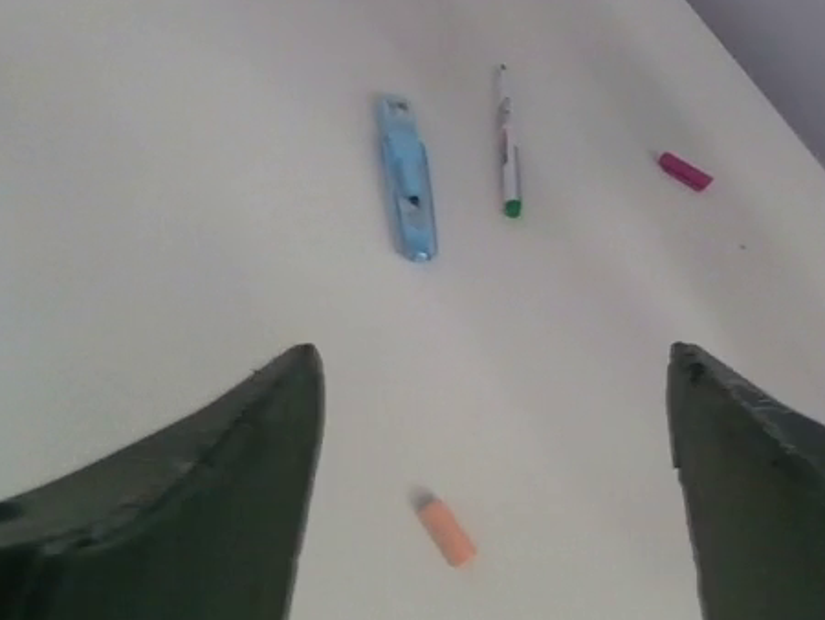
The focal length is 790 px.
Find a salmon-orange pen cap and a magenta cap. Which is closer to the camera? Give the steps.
Salmon-orange pen cap: pixel (444, 527), depth ≈ 36.5 cm
Magenta cap: pixel (684, 171), depth ≈ 58.3 cm
Comparison: 36.5 < 58.3
Answer: salmon-orange pen cap
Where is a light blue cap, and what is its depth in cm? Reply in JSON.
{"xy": [406, 177], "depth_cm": 46.1}
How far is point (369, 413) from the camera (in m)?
0.383
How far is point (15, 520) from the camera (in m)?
0.073
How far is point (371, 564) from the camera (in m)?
0.346
